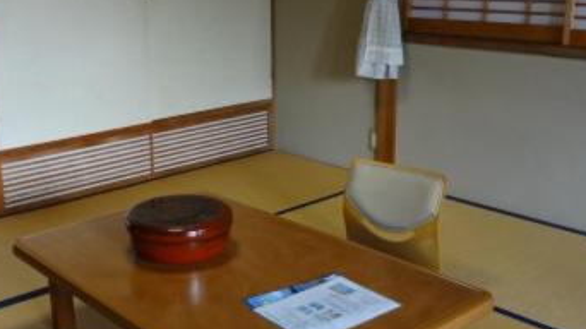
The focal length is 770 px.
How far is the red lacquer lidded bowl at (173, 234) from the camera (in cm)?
224.6
